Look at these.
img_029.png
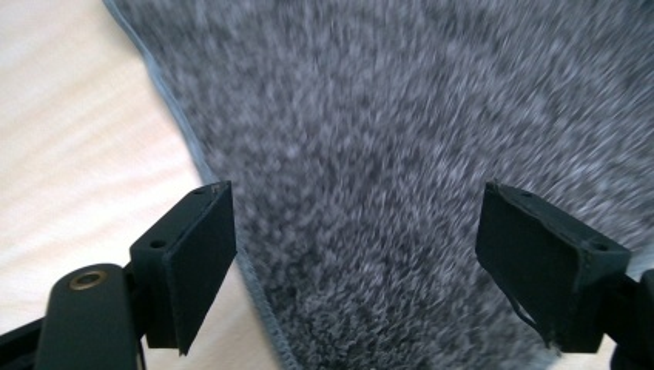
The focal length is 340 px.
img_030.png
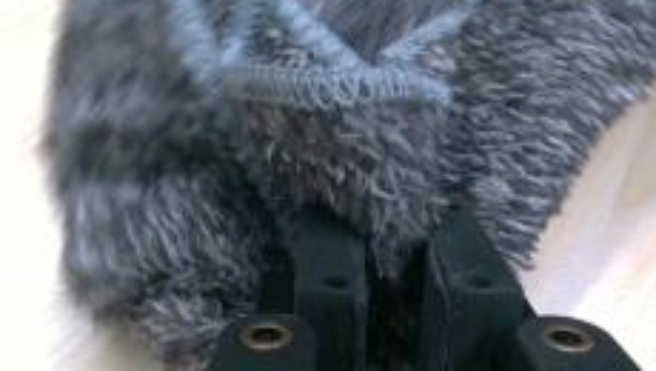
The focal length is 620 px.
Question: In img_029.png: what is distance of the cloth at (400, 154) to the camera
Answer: 14.5 cm

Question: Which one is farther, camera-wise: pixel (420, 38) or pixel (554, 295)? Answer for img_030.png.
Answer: pixel (554, 295)

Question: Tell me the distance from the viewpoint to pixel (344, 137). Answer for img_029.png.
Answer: 14.8 cm

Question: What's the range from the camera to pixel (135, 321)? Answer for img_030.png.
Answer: 10.9 cm

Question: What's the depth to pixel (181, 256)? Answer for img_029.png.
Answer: 6.7 cm

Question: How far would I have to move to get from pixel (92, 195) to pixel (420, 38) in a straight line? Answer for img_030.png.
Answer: 6.4 cm

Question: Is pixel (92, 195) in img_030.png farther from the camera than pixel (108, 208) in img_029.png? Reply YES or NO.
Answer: NO

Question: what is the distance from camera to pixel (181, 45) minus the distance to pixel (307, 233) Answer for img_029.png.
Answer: 3.9 cm

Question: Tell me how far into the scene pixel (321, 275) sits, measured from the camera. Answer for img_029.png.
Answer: 12.3 cm

